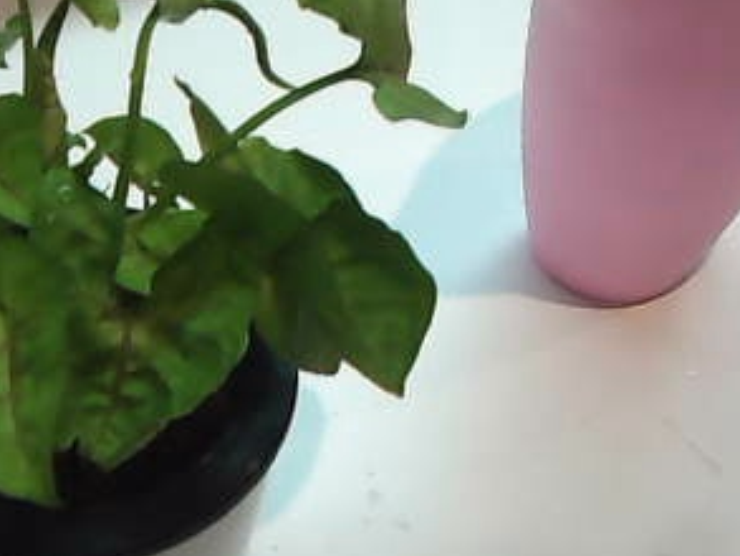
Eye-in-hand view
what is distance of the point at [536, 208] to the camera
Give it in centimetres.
52.8
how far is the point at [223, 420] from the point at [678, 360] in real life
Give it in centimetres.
27.1
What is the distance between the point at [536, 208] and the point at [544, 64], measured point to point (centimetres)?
8.9
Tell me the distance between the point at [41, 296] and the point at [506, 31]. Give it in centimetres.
50.3
